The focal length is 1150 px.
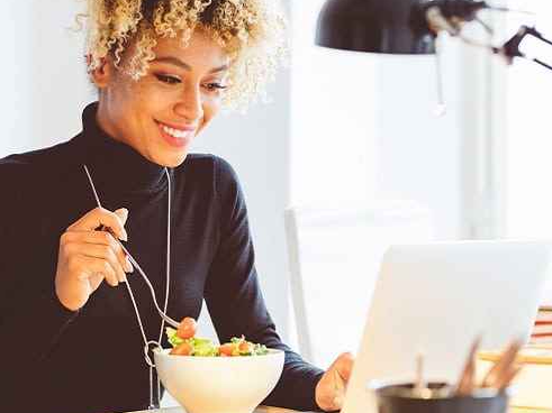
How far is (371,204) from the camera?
7.13 feet

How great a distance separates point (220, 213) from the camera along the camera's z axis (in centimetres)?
197

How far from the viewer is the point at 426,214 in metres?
2.23

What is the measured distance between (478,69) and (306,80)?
0.46m

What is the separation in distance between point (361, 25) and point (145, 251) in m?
0.81

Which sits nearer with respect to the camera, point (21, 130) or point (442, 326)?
point (442, 326)

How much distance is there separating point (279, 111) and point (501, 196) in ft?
2.08

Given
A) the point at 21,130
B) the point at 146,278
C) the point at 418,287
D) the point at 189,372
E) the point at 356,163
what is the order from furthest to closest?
the point at 356,163 → the point at 21,130 → the point at 146,278 → the point at 189,372 → the point at 418,287

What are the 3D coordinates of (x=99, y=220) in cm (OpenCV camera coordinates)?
(-22, 2, 145)

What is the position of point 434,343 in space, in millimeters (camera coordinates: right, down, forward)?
(148, 129, 1079)

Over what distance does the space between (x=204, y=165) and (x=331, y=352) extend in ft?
1.31

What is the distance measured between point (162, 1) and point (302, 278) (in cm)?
56

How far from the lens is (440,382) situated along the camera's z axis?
79cm

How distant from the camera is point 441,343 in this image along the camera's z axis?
42.6 inches

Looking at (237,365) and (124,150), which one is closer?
(237,365)

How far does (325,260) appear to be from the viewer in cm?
207

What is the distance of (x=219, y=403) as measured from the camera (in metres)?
1.38

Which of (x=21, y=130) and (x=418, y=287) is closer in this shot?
(x=418, y=287)

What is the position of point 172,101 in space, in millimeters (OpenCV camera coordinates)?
(-162, -164, 1794)

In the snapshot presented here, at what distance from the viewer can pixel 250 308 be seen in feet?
6.23

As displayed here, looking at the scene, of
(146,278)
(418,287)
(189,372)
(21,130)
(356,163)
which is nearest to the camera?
(418,287)

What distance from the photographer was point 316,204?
2.09 m

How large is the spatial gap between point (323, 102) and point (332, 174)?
199 mm
